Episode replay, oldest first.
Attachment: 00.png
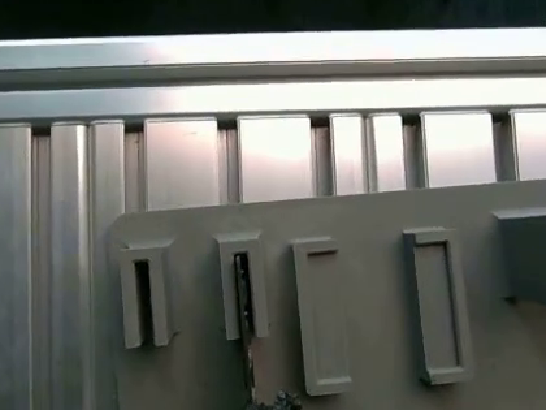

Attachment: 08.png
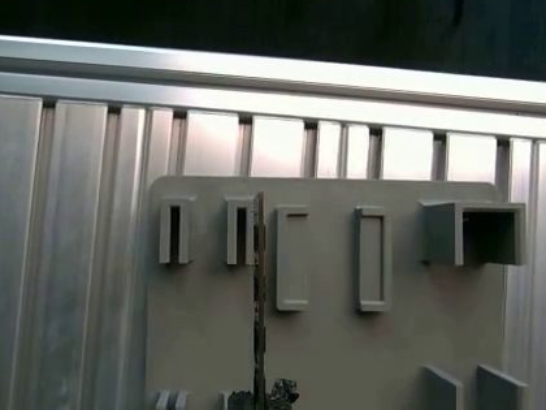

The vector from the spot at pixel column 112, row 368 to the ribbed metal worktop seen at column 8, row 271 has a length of 8 centimeters.
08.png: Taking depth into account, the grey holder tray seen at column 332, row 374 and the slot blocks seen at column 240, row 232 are 10 centimeters apart.
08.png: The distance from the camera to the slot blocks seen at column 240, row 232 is 28 centimeters.
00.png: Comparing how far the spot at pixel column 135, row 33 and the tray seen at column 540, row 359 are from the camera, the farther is the spot at pixel column 135, row 33.
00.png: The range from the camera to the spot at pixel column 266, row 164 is 22 centimeters.
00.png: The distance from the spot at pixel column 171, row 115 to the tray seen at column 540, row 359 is 18 centimeters.
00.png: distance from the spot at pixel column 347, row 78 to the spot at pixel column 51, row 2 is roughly 97 centimeters
